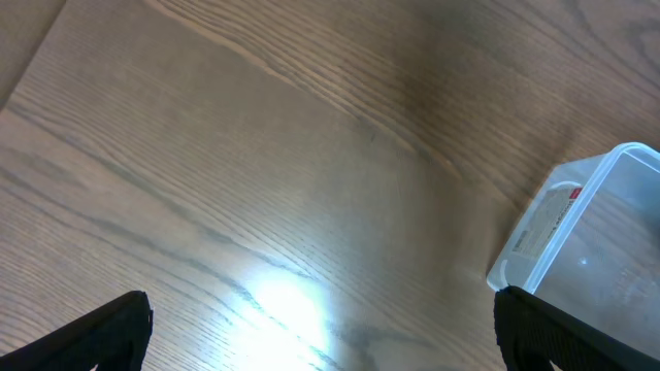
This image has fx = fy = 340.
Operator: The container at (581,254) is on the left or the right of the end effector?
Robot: right
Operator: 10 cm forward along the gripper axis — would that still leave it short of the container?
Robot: yes
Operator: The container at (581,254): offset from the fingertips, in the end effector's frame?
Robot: right by 28.4 cm, down by 16.3 cm, forward by 23.6 cm
